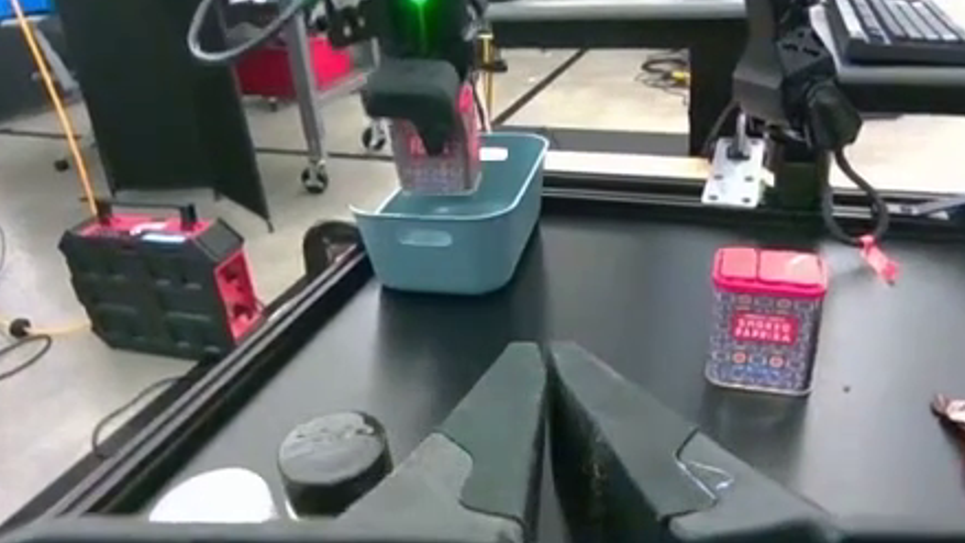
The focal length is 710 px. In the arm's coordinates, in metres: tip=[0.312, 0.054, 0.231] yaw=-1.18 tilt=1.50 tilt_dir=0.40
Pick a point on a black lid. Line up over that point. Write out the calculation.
Black lid: pixel (333, 451)
Where the gripper would land: below the image
Gap right in the image ~ -0.076 m
Gap up in the image ~ 0.129 m
Image right, in the arm's axes = (cos(yaw), sin(yaw)) = (cos(-1.18), sin(-1.18)) = (0.381, -0.925)
Image up, in the arm's axes = (-sin(yaw), cos(yaw)) = (0.925, 0.381)
Move = gap right * image right + gap up * image up = -0.076 * (0.381, -0.925) + 0.129 * (0.925, 0.381) = (0.090, 0.119) m
New position = tip + move = (0.312, 0.054) + (0.090, 0.119) = (0.402, 0.173) m
Distance to move = sqrt(0.090**2 + 0.119**2) = 0.149 m
Lined up to begin with (within 0.02 m)? 0.149 >= 0.02, so no
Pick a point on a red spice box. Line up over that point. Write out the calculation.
Red spice box: pixel (768, 282)
Where the gripper would land: below the image
Gap right in the image ~ 0.152 m
Gap up in the image ~ 0.286 m
Image right, in the arm's axes = (cos(yaw), sin(yaw)) = (cos(-1.18), sin(-1.18)) = (0.381, -0.925)
Image up, in the arm's axes = (-sin(yaw), cos(yaw)) = (0.925, 0.381)
Move = gap right * image right + gap up * image up = 0.152 * (0.381, -0.925) + 0.286 * (0.925, 0.381) = (0.322, -0.032) m
New position = tip + move = (0.312, 0.054) + (0.322, -0.032) = (0.634, 0.022) m
Distance to move = sqrt(0.322**2 + (-0.032)**2) = 0.324 m
Lined up to begin with (within 0.02 m)? 0.324 >= 0.02, so no
